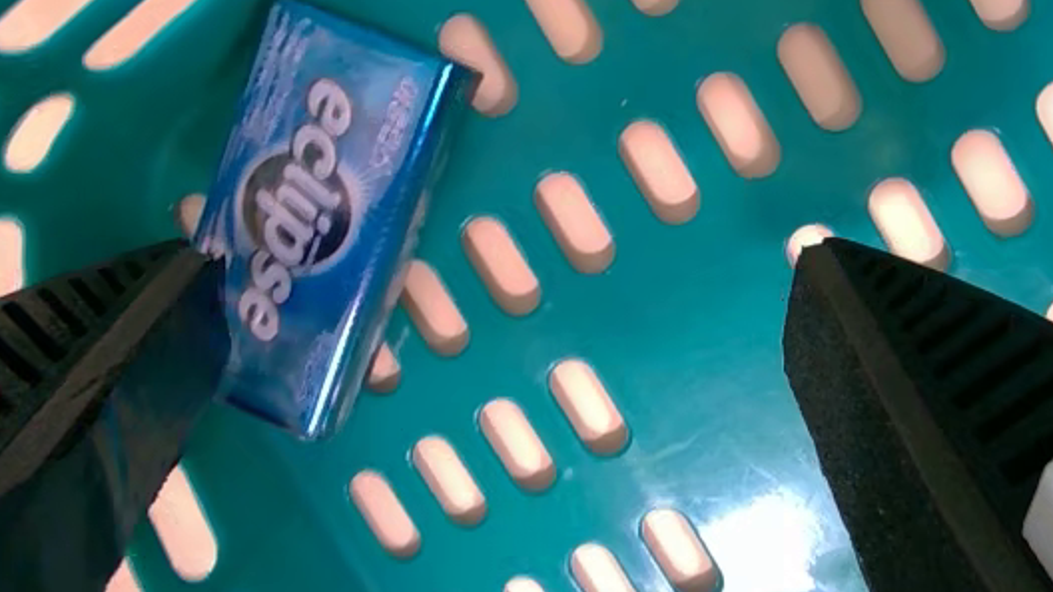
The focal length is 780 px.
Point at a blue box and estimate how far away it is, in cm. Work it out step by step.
Position in the image: (350, 114)
Opposite edges: (241, 408), (377, 33)
Size in pixels = sqrt((377 - 241)^2 + (408 - 33)^2) = 399 px
Physical size ≈ 7.7 cm
Distance = focal length * physical size / size in pixels = 780 * 7.7 / 399 = 15.1 cm
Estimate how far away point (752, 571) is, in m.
0.166
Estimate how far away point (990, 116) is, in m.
0.150
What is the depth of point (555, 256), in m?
0.163
